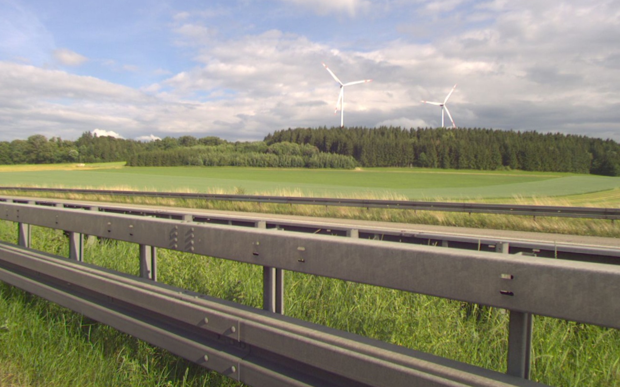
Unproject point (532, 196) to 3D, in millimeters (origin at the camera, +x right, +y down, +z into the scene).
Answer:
(7165, 72, 15550)

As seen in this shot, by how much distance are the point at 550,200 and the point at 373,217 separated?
5969 millimetres

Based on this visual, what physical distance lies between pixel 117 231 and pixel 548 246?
11.7 meters

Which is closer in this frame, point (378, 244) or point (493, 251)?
point (493, 251)

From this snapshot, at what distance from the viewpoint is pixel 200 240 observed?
482 inches

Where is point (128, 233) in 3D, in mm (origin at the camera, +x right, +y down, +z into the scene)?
(-5411, 1162, 13972)

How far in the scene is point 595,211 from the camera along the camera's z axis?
13.7m

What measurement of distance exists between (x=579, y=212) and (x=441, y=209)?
13.5 feet

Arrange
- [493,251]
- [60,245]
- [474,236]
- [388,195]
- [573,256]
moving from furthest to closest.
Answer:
[388,195] → [474,236] → [493,251] → [573,256] → [60,245]

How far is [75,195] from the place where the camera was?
34.2 metres

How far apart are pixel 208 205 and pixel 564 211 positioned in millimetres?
16136

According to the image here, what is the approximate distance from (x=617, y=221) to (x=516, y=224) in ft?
8.39

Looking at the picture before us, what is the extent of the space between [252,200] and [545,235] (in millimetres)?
13037

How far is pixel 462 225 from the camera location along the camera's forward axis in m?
15.7

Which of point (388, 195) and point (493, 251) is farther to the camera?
point (388, 195)

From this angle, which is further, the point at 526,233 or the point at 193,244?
the point at 526,233

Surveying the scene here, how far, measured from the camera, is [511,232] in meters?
14.4

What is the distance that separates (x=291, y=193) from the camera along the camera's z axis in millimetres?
22094

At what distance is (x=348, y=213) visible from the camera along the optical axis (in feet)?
61.3

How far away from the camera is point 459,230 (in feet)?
47.9

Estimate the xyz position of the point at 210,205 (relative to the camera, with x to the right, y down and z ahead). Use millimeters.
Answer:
(-5075, 600, 24011)

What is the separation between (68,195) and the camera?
118ft

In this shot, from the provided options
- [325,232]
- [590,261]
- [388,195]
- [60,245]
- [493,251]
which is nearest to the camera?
[60,245]
